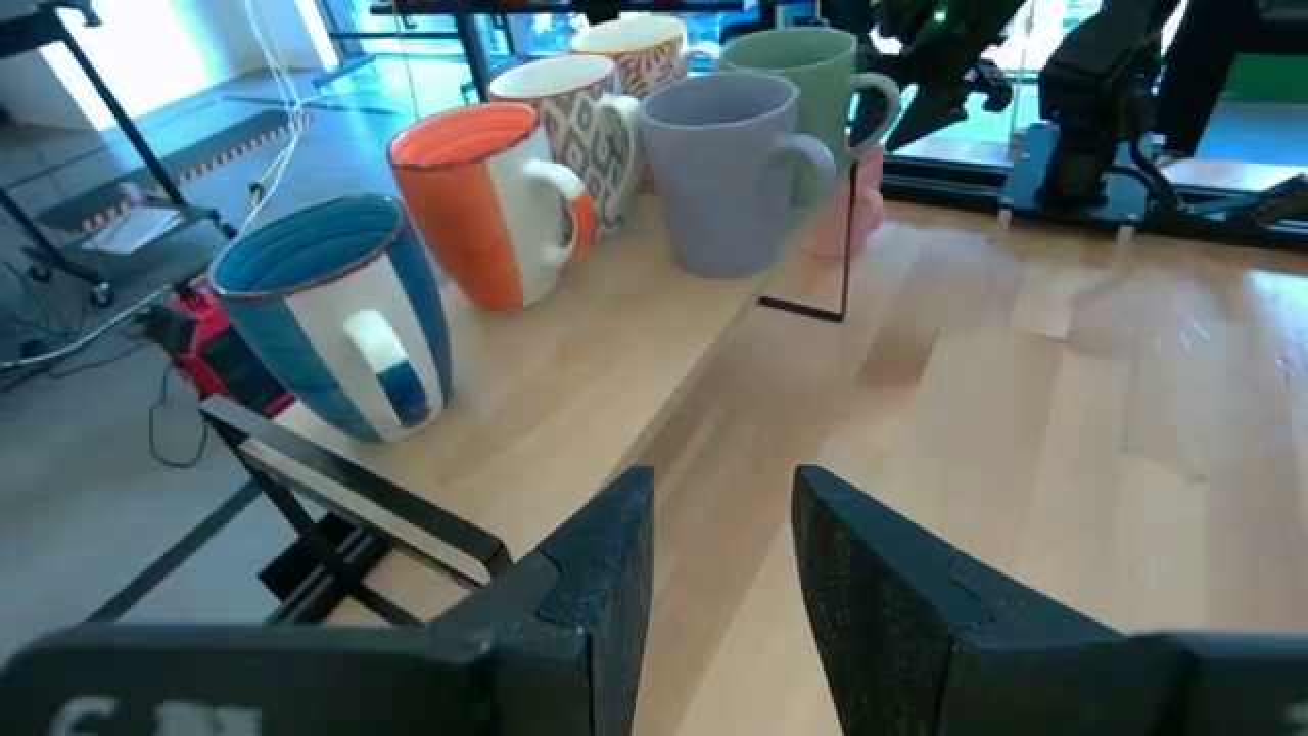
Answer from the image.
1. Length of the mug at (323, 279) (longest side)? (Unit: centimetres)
Approximately 12 centimetres
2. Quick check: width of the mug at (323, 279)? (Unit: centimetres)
Approximately 8 centimetres
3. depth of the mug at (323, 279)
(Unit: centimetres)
Approximately 27 centimetres
